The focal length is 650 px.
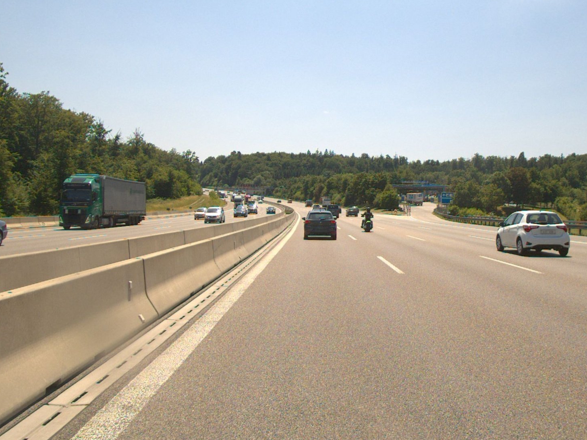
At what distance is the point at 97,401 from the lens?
5585mm

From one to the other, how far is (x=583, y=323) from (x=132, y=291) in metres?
6.18

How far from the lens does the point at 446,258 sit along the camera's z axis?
21832mm

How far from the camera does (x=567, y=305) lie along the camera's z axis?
10.8m

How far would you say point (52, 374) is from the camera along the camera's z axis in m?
5.59

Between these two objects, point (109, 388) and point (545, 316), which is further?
point (545, 316)

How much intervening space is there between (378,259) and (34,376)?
16.8 meters

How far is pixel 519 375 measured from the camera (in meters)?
6.15

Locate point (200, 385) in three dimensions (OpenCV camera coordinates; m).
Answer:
(-0.82, 1.41, 5.88)

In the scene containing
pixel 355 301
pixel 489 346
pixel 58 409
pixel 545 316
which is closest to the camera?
pixel 58 409

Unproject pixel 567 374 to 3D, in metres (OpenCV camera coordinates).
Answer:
(2.66, 1.43, 6.20)

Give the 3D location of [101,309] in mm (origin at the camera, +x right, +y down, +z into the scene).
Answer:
(-2077, 923, 7214)

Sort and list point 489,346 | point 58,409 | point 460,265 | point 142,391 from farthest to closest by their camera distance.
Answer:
point 460,265 > point 489,346 > point 142,391 > point 58,409

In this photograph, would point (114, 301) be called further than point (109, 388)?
Yes

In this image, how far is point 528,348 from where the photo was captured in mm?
7479

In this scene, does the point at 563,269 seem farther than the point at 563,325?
Yes

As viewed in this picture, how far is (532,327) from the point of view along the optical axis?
875 centimetres

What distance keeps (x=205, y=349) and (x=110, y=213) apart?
4832 centimetres

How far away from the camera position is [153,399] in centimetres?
546

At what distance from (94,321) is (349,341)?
2938 millimetres

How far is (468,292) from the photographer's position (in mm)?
12605

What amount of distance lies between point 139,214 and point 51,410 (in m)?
59.2

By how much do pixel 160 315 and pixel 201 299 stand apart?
8.48 feet
